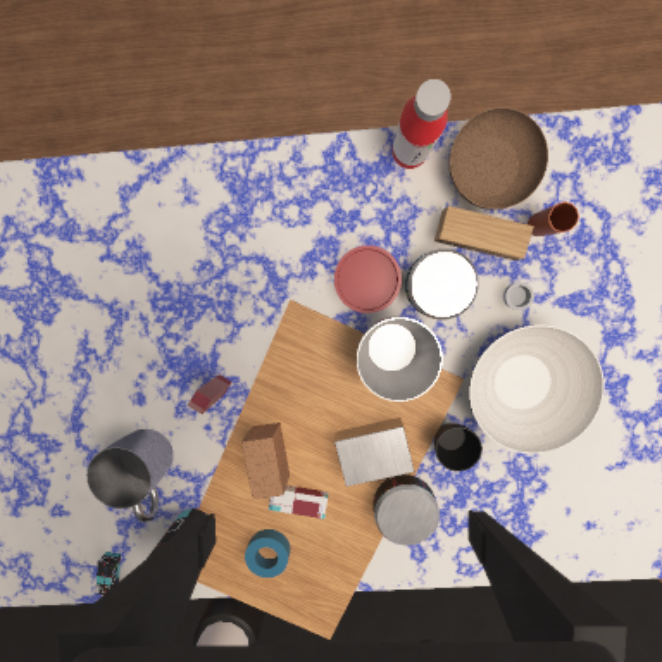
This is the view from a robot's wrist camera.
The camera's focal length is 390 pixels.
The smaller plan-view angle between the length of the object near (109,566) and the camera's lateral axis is 82°.
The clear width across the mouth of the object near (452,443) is 55mm.
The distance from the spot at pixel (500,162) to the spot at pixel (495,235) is 95mm.
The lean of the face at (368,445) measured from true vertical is 89°.
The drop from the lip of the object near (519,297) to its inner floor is 11mm.
